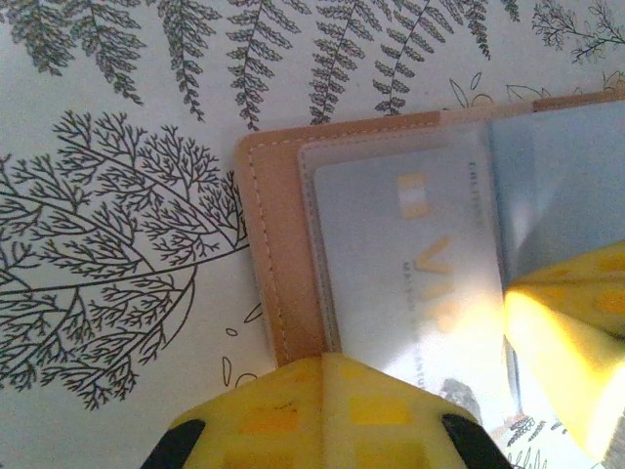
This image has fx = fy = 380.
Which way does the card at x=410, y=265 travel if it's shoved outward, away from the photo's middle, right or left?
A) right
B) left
A)
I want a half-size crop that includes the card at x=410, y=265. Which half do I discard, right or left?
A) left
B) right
A)
